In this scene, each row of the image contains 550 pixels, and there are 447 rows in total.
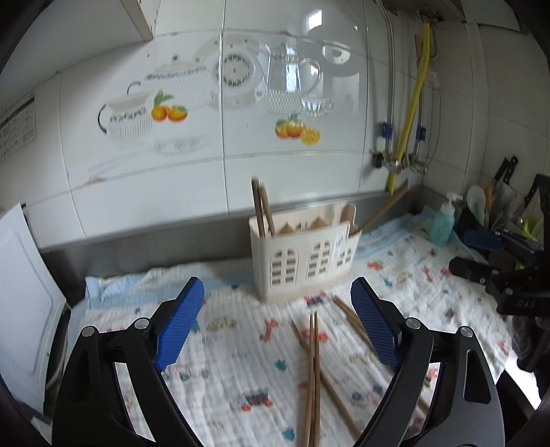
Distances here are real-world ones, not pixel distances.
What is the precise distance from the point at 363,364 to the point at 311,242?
0.204 metres

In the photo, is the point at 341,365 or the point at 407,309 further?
the point at 407,309

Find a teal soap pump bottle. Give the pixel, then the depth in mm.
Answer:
(442, 222), 470 mm

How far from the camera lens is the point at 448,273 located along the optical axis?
386mm

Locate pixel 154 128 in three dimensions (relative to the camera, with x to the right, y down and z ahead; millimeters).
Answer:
(-209, -161, 291)

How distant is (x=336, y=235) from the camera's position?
32.3 centimetres

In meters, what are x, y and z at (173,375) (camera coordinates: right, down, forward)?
(-0.147, 0.216, 0.214)

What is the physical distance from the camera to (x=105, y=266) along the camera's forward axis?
0.331 m

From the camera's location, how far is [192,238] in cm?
38.4

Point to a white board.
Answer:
(24,292)

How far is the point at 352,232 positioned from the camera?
0.369 meters

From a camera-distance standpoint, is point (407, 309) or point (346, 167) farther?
point (346, 167)

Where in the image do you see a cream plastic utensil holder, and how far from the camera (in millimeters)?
(303, 261), 324 millimeters

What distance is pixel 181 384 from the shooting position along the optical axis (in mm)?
203

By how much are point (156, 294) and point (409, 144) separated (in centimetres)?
73.2

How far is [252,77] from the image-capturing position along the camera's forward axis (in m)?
0.312

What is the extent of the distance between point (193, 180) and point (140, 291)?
247mm

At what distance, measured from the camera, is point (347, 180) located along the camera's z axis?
492 mm

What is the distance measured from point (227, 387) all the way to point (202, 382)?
3.5 centimetres

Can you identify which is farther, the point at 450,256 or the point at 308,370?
the point at 450,256
